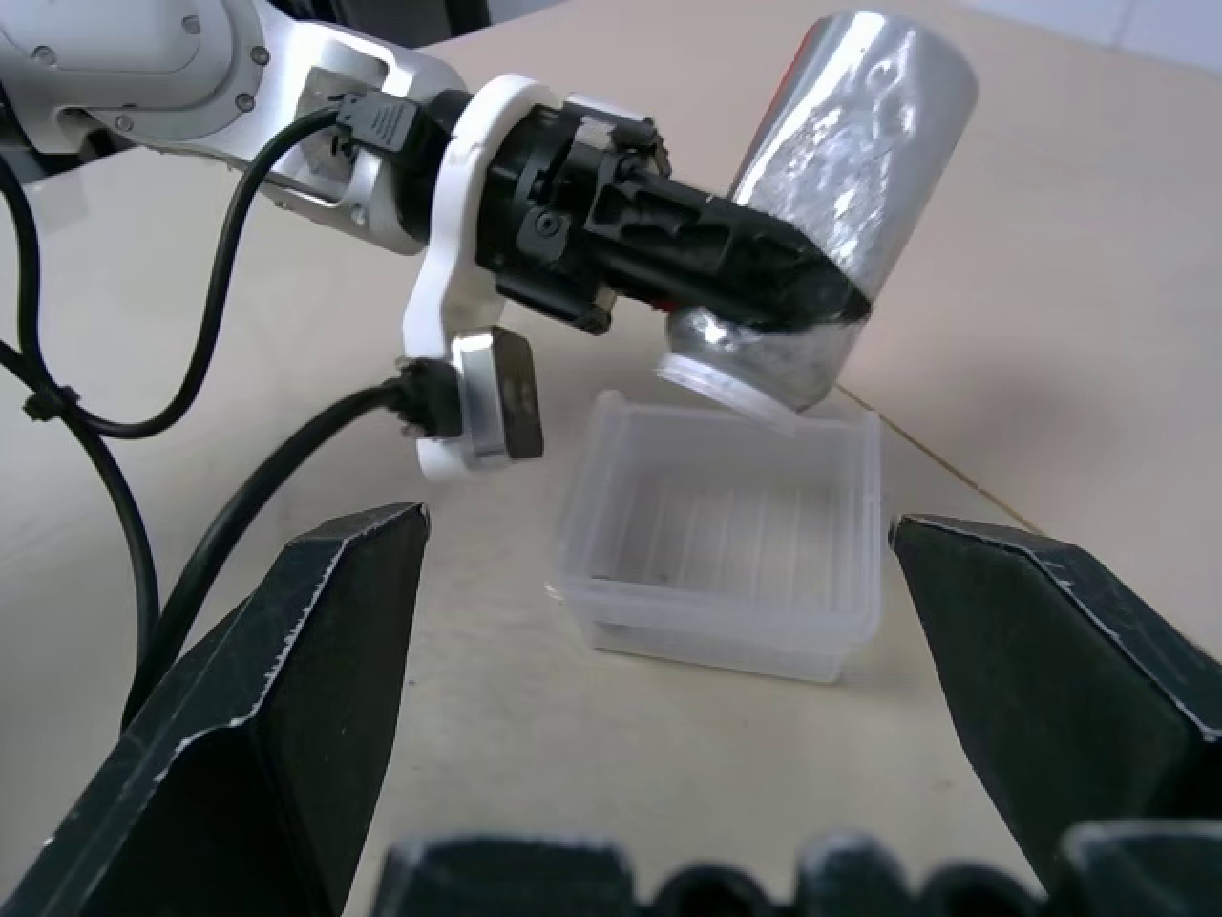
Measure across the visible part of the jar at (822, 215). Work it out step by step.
Physical size ≈ 4.9 cm
Edges: (737, 173), (900, 254)
Size in pixels = √((900 − 737)² + (254 − 173)²) = 182 px
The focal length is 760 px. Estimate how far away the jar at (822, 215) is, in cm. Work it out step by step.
Depth = focal length × physical size ÷ size in pixels = 760 × 4.9 ÷ 182 = 20.5 cm
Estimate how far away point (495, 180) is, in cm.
19.8
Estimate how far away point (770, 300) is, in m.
0.191
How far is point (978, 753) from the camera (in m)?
0.083
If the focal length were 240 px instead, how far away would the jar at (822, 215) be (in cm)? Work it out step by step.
Depth = focal length × physical size ÷ size in pixels = 240 × 4.9 ÷ 182 = 6.5 cm
